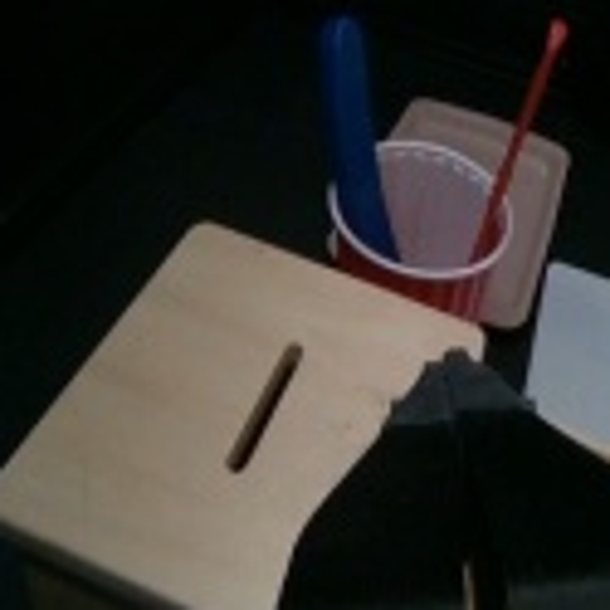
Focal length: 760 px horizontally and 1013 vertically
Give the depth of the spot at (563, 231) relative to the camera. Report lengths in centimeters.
53.9 centimeters
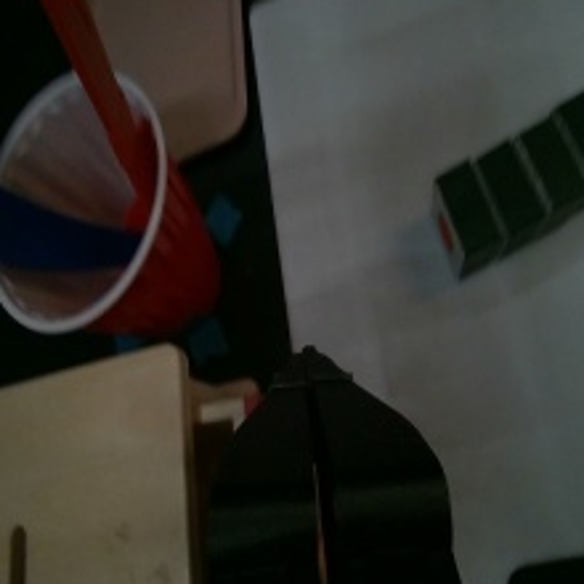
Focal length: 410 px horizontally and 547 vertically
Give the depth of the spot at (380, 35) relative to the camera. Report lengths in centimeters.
29.8 centimeters
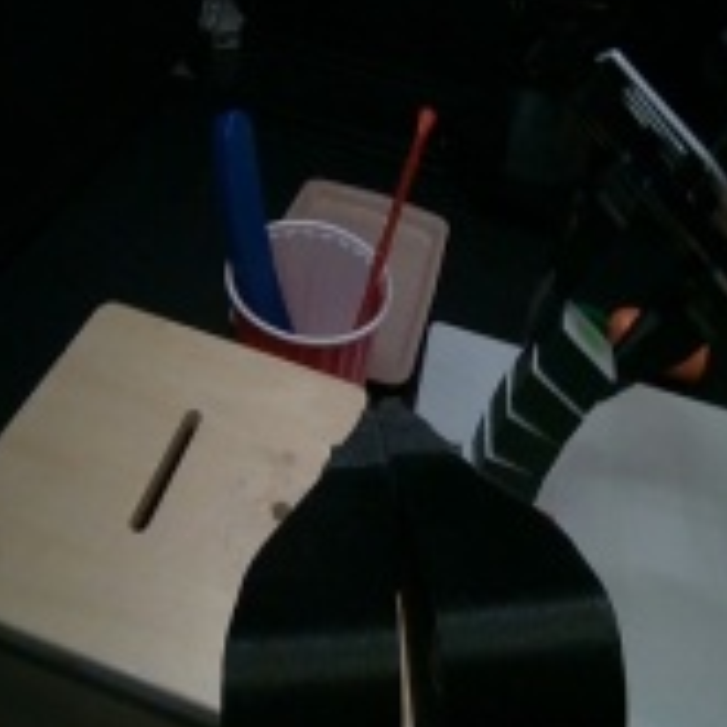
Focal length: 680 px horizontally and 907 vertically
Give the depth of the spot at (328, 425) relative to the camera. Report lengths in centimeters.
31.2 centimeters
